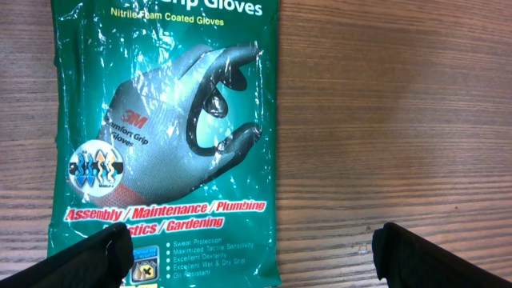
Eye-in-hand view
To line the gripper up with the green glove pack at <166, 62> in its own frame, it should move 5.3cm to the left and 4.8cm up.
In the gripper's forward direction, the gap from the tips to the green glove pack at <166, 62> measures 8.8cm.
